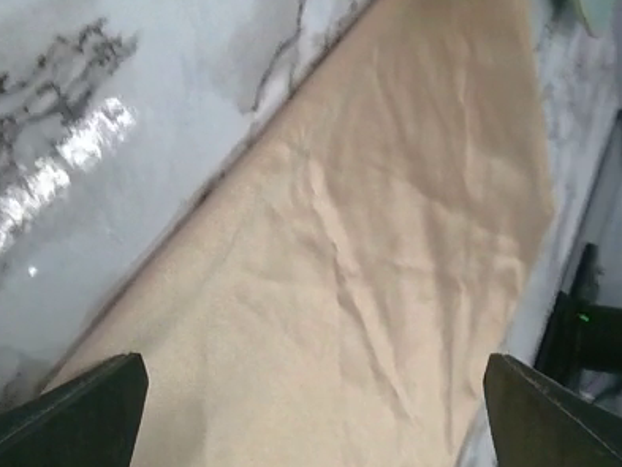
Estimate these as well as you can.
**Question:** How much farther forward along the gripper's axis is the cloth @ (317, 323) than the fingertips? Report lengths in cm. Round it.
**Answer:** 6 cm in the pointing direction.

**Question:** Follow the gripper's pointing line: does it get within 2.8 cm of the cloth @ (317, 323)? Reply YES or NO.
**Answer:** NO

